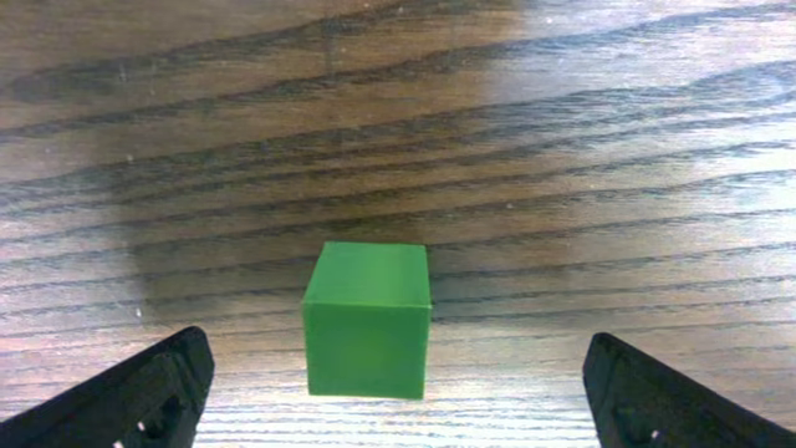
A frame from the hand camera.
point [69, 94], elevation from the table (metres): 0.000
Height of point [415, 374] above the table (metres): 0.026
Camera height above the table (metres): 0.092
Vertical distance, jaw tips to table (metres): 0.015
